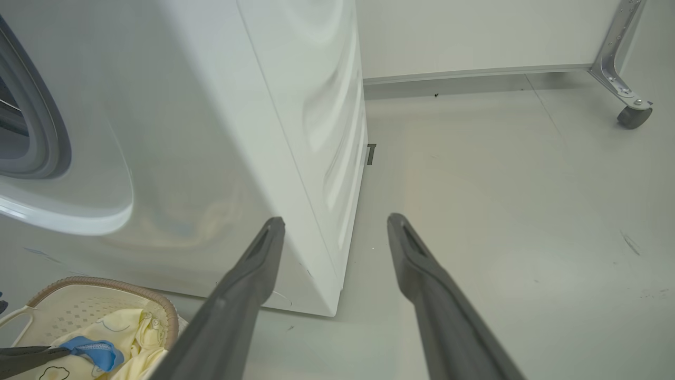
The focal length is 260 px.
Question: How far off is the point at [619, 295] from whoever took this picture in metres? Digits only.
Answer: 0.351

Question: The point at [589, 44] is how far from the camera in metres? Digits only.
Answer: 0.600

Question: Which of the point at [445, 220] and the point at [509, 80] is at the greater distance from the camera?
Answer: point at [509, 80]

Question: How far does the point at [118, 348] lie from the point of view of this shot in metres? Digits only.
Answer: 0.354

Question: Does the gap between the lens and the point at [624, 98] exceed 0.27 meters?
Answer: Yes

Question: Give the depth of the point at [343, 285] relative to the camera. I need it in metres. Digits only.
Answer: 0.414

